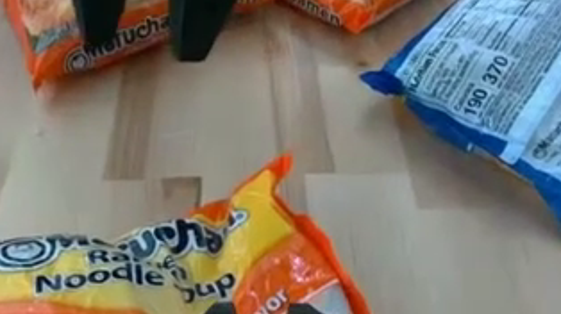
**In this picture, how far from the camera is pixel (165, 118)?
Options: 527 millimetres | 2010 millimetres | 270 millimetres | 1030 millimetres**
270 millimetres

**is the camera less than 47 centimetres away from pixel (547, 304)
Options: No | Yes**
Yes

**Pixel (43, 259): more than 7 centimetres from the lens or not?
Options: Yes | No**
Yes

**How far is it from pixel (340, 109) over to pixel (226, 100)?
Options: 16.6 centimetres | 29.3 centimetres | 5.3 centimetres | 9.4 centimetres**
5.3 centimetres

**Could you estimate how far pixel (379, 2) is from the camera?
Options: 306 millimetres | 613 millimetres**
306 millimetres

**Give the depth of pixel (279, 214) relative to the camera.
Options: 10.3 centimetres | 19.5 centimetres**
19.5 centimetres

